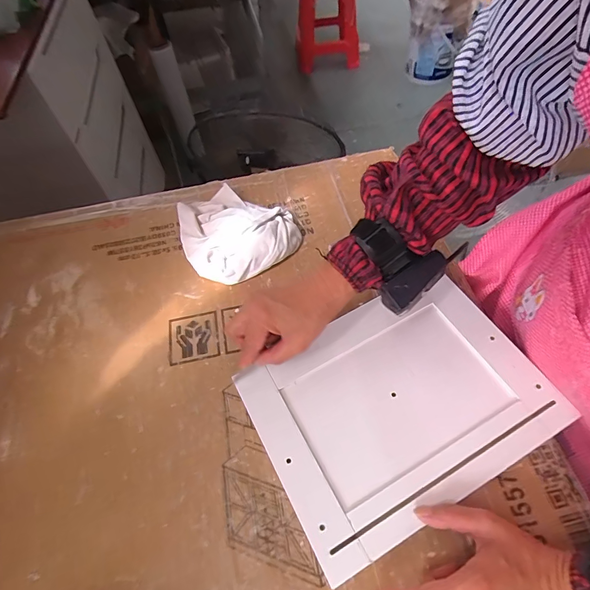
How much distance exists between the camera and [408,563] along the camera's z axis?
332 mm

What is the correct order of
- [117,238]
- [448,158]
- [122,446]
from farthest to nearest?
[117,238]
[122,446]
[448,158]

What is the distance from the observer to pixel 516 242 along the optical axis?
435 millimetres

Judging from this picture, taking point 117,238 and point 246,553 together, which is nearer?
point 246,553

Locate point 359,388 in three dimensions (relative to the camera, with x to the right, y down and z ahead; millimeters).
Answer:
(71, 102, 410)

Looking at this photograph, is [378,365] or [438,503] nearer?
[438,503]

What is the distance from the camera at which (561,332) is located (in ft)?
1.100

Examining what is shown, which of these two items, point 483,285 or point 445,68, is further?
point 445,68

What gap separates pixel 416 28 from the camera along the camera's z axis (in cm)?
183.2

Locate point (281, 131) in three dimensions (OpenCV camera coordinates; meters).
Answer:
(-0.042, -0.495, 1.130)

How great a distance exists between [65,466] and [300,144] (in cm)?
109.7

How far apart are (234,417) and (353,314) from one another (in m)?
0.181

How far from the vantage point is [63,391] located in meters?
0.438

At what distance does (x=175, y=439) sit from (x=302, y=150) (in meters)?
1.074

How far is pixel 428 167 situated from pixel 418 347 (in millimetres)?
196

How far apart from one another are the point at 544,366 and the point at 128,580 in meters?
0.446

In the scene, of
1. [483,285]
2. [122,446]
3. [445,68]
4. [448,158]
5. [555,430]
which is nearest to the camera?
[448,158]

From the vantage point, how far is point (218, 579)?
33.3 centimetres

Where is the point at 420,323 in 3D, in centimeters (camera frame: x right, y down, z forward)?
(14.7, 3.3, 43.7)

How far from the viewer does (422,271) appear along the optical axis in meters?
0.363

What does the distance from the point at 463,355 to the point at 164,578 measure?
36.6cm

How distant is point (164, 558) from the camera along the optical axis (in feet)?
1.134

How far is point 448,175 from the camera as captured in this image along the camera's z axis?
1.097ft
